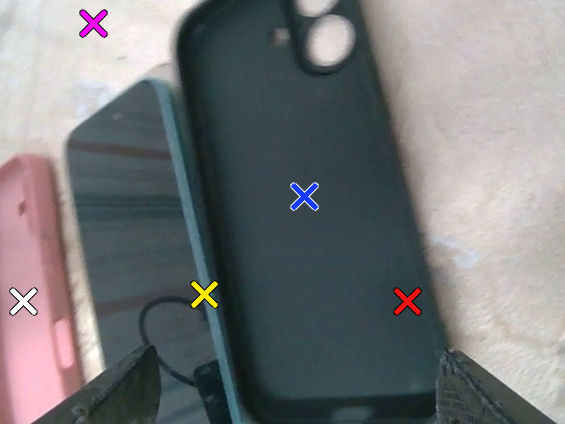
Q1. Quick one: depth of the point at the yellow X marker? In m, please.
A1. approximately 0.162 m

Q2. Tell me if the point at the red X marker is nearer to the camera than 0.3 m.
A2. yes

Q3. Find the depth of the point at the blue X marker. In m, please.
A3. approximately 0.148 m

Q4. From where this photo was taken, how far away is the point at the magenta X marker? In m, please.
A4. approximately 0.219 m

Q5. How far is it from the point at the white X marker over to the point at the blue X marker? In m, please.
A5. approximately 0.182 m

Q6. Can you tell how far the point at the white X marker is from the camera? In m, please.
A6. approximately 0.245 m

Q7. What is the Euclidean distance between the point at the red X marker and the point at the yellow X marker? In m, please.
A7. approximately 0.072 m

